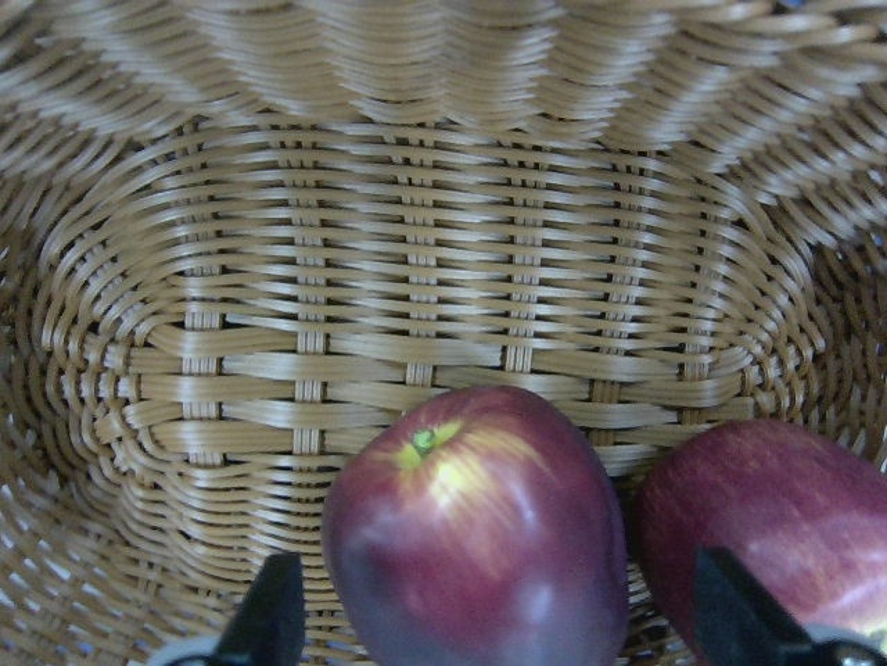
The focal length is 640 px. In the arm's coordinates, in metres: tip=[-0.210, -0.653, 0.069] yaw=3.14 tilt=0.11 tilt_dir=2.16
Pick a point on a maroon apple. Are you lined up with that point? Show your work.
Maroon apple: at (476, 541)
Going straight down, the gripper lands at: (493, 565)
Offset right in the picture ~ -0.006 m
Offset up in the picture ~ 0.013 m
Picture right, in the arm's axes = (cos(yaw), sin(yaw)) = (cos(3.14), sin(3.14)) = (-1.000, 0.002)
Picture up, in the arm's axes = (-sin(yaw), cos(yaw)) = (-0.002, -1.000)
Move = offset right * picture right + offset up * picture up = -0.006 * (-1.000, 0.002) + 0.013 * (-0.002, -1.000) = (0.006, -0.013) m
New position = tip + move = (-0.210, -0.653) + (0.006, -0.013) = (-0.204, -0.666) m
Length of the move = sqrt(0.006**2 + (-0.013)**2) = 0.014 m
Lined up (within 0.02 m)? 0.014 < 0.02, so yes
